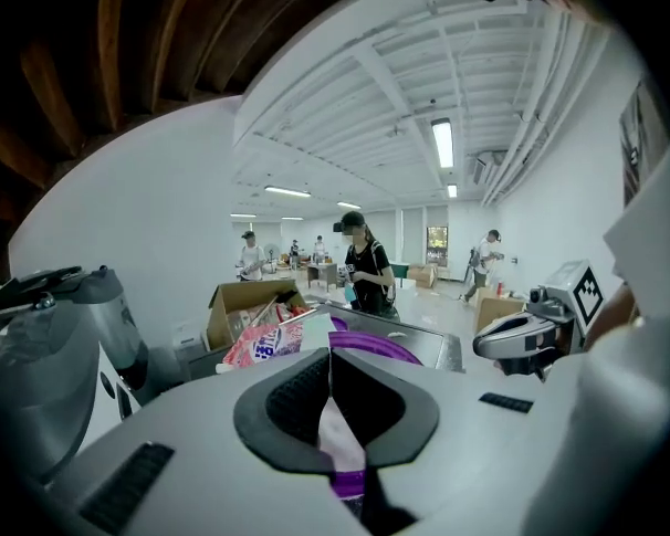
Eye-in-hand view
Query: How far away does point (243, 375) sit from the point where this was shot?
Result: Approximately 0.06 m.
Query: Which is further into the scene, point (345, 153) or point (459, 214)?
Result: Point (459, 214).
Query: Point (440, 259) — depth?
Result: Approximately 5.07 m.
Query: Can you tell how far point (342, 139) is from the camera?
Result: Approximately 2.10 m.
Query: what depth is point (433, 339) at
Result: Approximately 0.43 m.
Query: If you stretched a string from point (243, 375) straight to point (433, 339), how long would it be?
Result: Approximately 0.52 m.
Query: Is the separation between point (286, 126) and the camera under 4 m?
Result: Yes.
